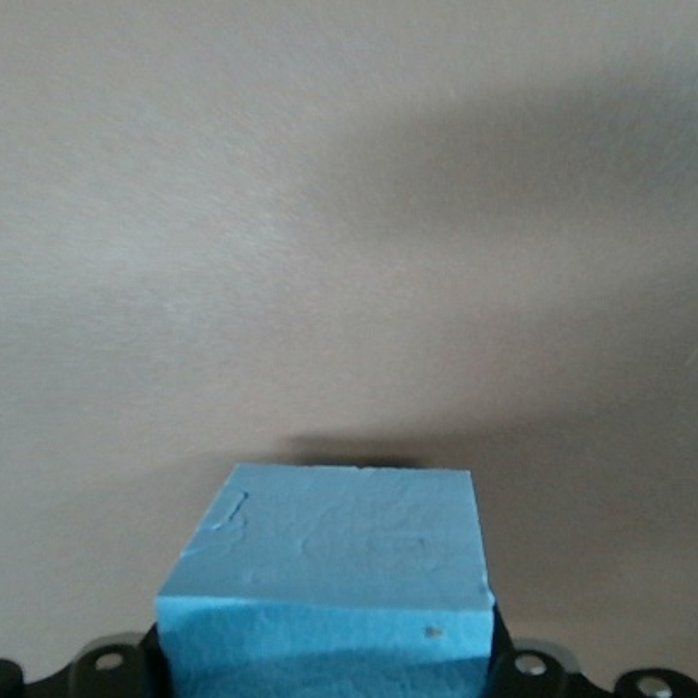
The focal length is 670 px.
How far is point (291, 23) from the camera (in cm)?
15.8
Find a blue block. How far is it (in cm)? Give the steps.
Position in the image: (325, 608)
Endpoints: (159, 622), (491, 622)
Apparent size = 491 - 159 = 332 px
Real size ≈ 5.9 cm
Distance from the camera = focal length * real size / apparent size = 670 * 5.9 / 332 = 11.9 cm
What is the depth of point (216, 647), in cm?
11.8
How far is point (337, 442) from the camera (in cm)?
18.2
